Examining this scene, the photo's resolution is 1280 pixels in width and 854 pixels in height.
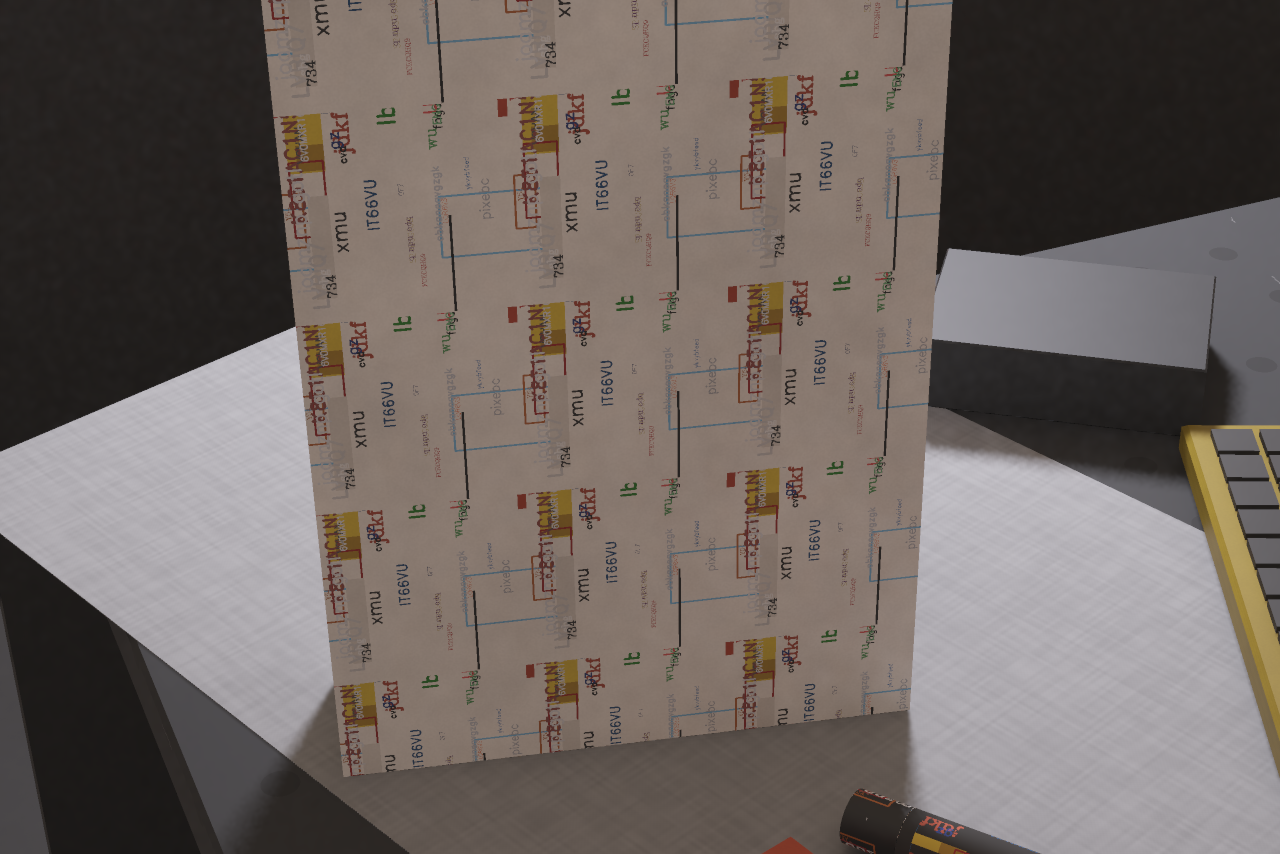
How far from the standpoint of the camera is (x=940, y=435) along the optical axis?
938 millimetres

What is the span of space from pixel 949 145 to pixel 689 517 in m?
0.748

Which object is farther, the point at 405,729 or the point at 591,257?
the point at 405,729

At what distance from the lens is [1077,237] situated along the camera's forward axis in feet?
4.944

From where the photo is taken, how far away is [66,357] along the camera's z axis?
125.7cm

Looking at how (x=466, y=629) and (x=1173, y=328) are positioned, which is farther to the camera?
(x=1173, y=328)

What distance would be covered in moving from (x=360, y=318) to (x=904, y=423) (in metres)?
0.175

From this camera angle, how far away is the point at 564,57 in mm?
642

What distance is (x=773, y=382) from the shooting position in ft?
2.327

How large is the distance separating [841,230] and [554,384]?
0.321ft

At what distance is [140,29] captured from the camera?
1.184 meters

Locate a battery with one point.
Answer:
[912,830]

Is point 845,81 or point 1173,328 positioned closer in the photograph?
point 845,81

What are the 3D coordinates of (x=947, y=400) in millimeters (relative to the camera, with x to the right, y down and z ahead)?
(127, -11, 953)

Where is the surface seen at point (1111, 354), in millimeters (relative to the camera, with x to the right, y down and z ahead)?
(190, -29, 928)

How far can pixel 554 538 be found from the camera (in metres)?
0.726

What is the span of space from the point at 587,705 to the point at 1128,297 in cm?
33.7

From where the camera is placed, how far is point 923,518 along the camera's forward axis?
0.887m
